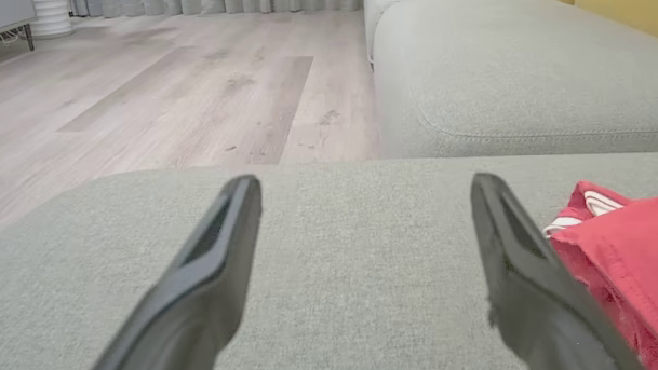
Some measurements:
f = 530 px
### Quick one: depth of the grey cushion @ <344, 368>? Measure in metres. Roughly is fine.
approx. 0.25 m

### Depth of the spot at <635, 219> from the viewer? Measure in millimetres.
approx. 268 mm

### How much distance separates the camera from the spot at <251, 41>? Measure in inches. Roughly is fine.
approx. 110 in

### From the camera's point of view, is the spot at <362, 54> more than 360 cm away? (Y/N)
N

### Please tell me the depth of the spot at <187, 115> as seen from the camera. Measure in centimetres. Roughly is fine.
approx. 173 cm

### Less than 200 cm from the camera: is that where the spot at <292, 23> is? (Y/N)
N

